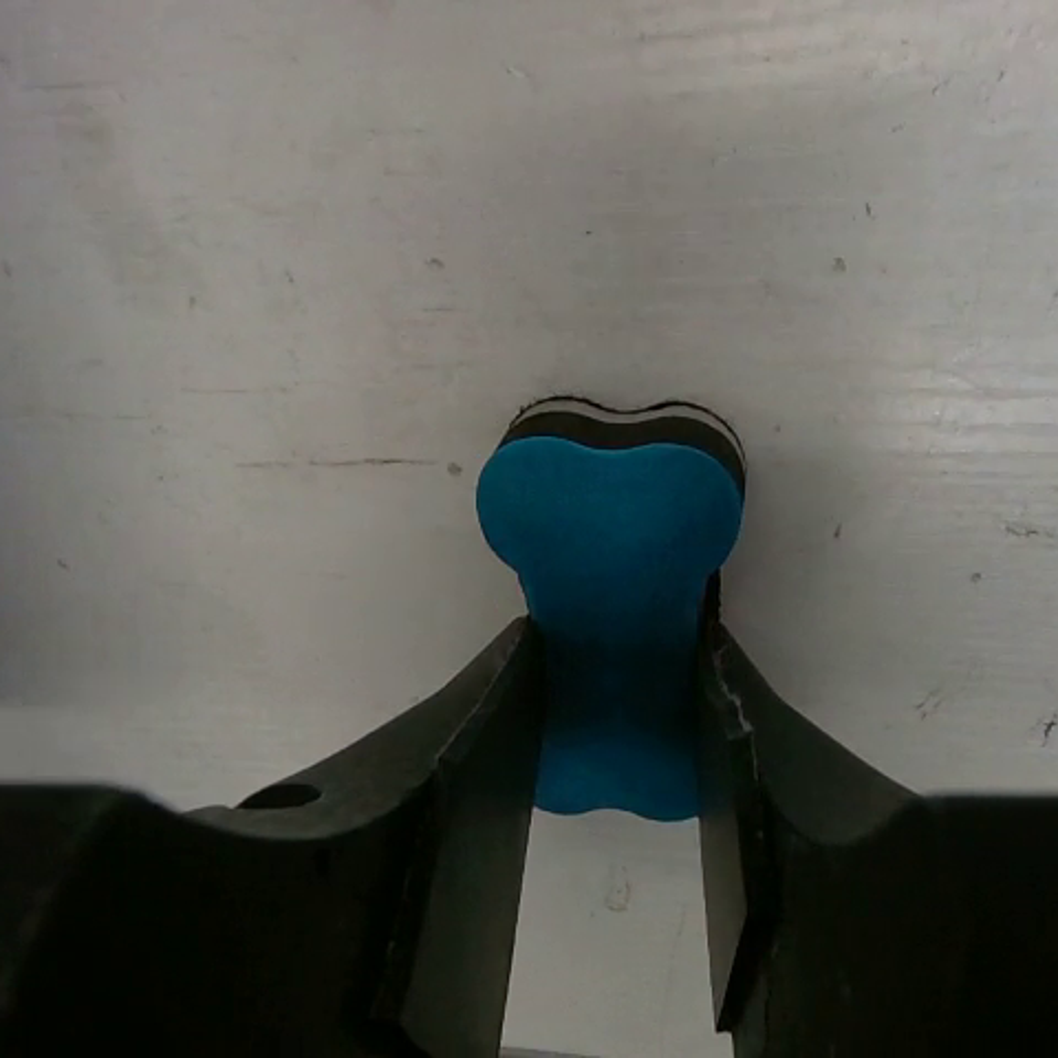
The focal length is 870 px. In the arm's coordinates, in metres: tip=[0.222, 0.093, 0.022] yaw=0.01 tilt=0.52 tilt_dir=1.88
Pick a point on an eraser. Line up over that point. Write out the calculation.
Eraser: pixel (609, 607)
Going straight down, the gripper lands at: (620, 638)
Gap right in the picture ≈ 0.002 m
Gap up in the picture ≈ 0.014 m
Picture right, in the arm's axes = (cos(yaw), sin(yaw)) = (cos(0.01), sin(0.01)) = (1.000, 0.010)
Picture up, in the arm's axes = (-sin(yaw), cos(yaw)) = (-0.010, 1.000)
Move = gap right × picture right + gap up × picture up = 0.002 × (1.000, 0.010) + 0.014 × (-0.010, 1.000) = (0.002, 0.014) m
Target = tip + move = (0.222, 0.093) + (0.002, 0.014) = (0.224, 0.107) m
Distance to move = √(0.002² + 0.014²) = 0.014 m
Lined up before moving (within 0.02 m)? 0.014 < 0.02, so yes
